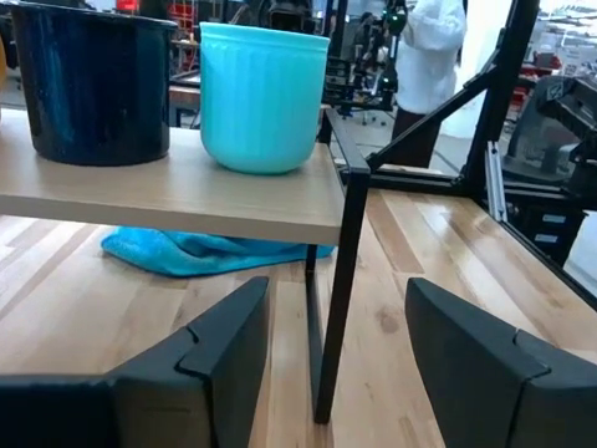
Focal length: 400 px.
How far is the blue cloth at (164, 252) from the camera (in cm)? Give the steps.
Physical size ≈ 19.0 cm
Endpoints: (102, 246), (272, 263)
Size in the image = sqrt((272 - 102)^2 + (263 - 246)^2) = 171 px
Distance from the camera = focal length * physical size / size in the image = 400 * 19.0 / 171 = 44.4 cm
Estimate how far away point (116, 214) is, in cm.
21.4
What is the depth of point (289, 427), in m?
0.276
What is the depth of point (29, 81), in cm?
24.7
